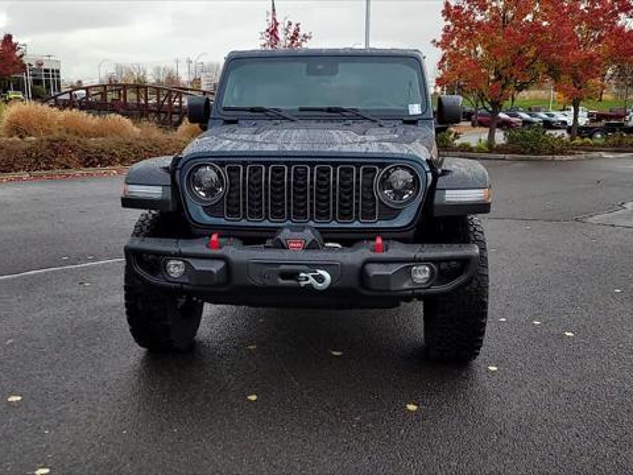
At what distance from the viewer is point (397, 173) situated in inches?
131

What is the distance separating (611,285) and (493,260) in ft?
4.04

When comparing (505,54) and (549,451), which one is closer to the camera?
(549,451)

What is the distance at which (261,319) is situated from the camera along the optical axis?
4799mm

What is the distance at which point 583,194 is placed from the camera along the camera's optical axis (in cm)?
1200

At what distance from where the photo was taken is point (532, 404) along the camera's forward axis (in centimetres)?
340

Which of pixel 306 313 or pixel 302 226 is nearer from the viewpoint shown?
pixel 302 226

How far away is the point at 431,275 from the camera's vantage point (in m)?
3.15

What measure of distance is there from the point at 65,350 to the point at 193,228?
1372 millimetres

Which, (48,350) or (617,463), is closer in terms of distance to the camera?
(617,463)

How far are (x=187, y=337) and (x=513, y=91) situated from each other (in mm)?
18158

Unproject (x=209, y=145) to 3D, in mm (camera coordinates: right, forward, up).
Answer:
(-585, 3518, 499)

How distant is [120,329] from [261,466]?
211 centimetres

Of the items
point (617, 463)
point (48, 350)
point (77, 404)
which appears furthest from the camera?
point (48, 350)

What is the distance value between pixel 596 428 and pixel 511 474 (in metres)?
0.68

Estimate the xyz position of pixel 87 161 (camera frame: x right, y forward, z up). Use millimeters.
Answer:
(-5550, 15695, 1839)

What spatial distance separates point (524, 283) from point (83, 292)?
3840 mm

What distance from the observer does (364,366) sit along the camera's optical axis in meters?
3.91

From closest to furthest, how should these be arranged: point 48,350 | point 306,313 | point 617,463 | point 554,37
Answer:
point 617,463 → point 48,350 → point 306,313 → point 554,37

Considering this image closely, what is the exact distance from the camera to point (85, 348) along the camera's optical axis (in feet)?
13.7

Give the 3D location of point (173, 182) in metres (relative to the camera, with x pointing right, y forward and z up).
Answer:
(-0.76, 3.45, 0.29)

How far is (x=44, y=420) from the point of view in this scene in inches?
126

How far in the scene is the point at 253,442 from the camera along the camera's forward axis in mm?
2993
